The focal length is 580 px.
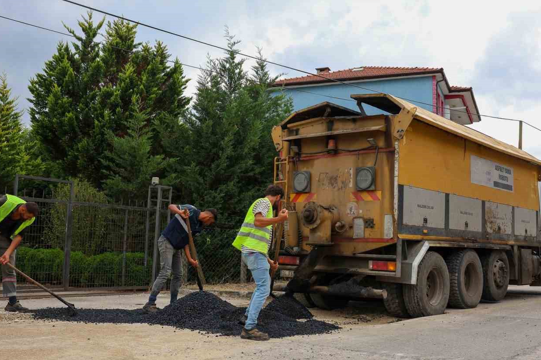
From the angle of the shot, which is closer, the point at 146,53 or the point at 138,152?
the point at 138,152

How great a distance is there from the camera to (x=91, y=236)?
39.5ft

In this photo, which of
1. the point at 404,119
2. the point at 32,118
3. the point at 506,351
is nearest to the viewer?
the point at 506,351

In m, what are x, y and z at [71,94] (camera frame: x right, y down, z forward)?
(-5.01, -2.16, 14.75)

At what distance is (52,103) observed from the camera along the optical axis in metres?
14.3

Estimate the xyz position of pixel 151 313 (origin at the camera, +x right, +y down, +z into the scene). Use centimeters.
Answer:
(-153, 173, 749)

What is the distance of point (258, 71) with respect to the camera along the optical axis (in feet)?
49.1

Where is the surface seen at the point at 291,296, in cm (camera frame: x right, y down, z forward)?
(32, 176, 866)

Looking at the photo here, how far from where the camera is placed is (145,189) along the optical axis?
12.8 m

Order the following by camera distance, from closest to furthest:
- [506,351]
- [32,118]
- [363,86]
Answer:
[506,351] → [32,118] → [363,86]

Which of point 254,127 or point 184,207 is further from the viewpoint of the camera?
point 254,127

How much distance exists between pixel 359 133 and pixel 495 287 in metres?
4.35

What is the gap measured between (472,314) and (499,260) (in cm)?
252

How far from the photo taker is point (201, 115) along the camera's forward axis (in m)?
12.8

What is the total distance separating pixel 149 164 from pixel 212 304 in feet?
18.2

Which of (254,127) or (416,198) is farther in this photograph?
(254,127)

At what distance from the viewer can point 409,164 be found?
26.9 feet

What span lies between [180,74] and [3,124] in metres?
6.26

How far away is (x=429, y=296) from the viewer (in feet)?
28.3

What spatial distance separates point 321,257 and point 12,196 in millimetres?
4264

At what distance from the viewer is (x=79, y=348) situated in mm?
5503

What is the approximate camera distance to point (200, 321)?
22.8 ft

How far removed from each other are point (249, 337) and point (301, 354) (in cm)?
92
